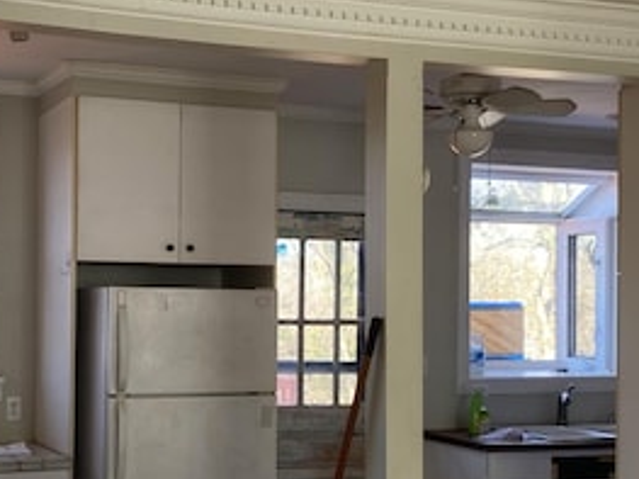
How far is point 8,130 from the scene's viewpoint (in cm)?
490

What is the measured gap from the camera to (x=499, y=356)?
20.4 feet

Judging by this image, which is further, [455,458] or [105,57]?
[455,458]

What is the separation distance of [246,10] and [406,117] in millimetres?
572

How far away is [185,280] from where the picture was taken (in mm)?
4994

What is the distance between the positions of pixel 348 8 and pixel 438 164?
2.63 meters

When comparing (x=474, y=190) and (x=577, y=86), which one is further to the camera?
(x=474, y=190)

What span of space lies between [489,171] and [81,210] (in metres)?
2.47

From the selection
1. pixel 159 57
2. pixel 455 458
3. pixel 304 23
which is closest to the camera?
pixel 304 23

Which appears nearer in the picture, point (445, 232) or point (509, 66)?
point (509, 66)

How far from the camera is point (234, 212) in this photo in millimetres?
4800

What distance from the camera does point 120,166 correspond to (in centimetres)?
455

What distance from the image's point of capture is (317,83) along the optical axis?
4964mm

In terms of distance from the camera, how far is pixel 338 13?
3.31m

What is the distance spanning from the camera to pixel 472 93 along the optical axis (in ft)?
12.6

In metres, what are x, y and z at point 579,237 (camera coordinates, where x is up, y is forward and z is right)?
(0.01, 6.51, 1.41)

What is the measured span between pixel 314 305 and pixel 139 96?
4.86 ft

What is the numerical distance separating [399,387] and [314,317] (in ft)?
7.33

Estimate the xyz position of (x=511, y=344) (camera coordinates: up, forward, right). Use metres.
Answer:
(-0.56, 6.25, 1.01)

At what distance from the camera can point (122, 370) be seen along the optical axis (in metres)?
4.31

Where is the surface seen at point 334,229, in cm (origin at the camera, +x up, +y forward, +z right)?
(5, 560, 6)

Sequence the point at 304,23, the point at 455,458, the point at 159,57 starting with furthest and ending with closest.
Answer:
1. the point at 455,458
2. the point at 159,57
3. the point at 304,23

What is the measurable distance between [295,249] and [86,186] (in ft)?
4.39
